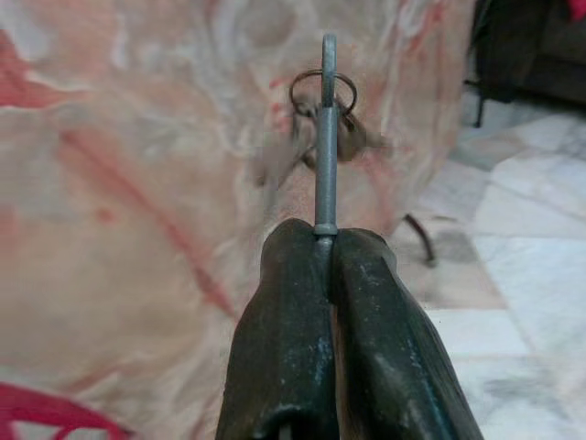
Question: Is the spot at (222, 129) nearer the camera than the spot at (439, 29), or is it the reverse?
Answer: spot at (222, 129)

Question: Is the distance from the camera to the spot at (328, 112) greater than the distance to the spot at (179, 267)? Write 1 for yes and 0 for no.
Answer: 0

Question: For the log: distance between the spot at (328, 112) and the spot at (478, 224) in inches?
Answer: 42.2

Question: So how far away from us is the spot at (478, 224) in this picture in inches?
Answer: 41.2

Question: Determine whether the spot at (208, 189) is positioned at a distance of less than 29 inches from the camera. Write 1 for yes and 0 for no.
Answer: 1

Question: Looking at this photo, what's the depth of the spot at (298, 283) in inches?
Answer: 2.8

